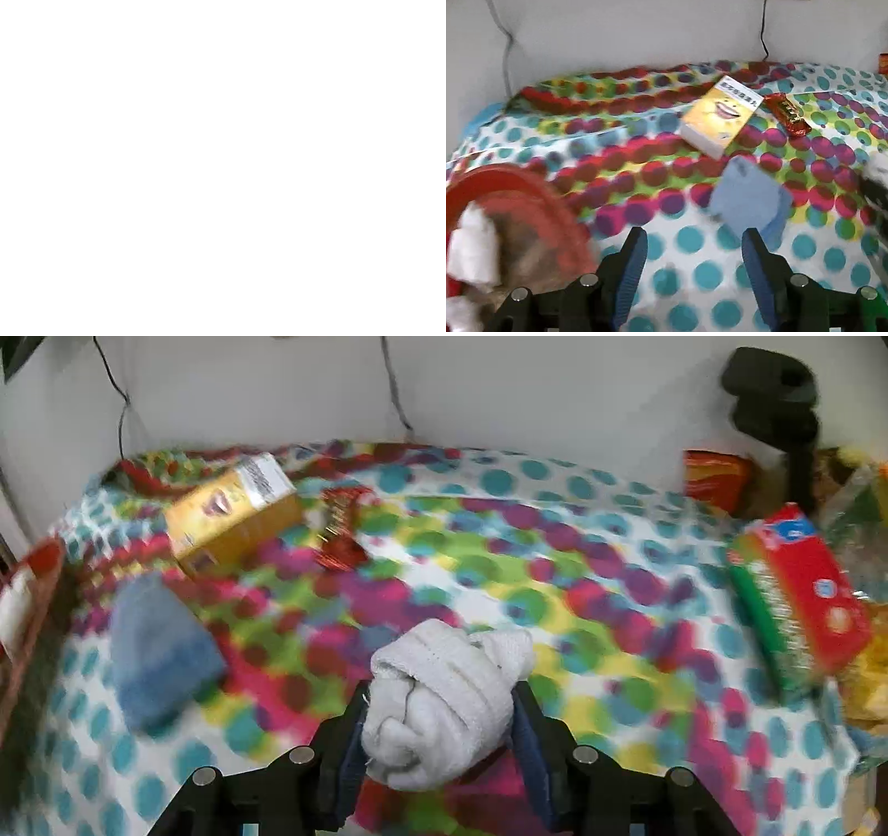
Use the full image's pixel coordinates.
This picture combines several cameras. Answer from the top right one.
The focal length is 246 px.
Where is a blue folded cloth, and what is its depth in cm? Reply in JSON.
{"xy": [750, 203], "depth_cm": 18.3}
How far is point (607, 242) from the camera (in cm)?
20.1
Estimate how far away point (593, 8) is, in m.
0.240
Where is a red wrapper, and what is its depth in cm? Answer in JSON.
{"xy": [789, 113], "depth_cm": 25.4}
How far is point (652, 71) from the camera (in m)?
0.319
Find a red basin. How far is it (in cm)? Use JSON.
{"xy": [499, 195], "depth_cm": 22.4}
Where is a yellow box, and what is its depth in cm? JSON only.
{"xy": [722, 115], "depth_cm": 23.3}
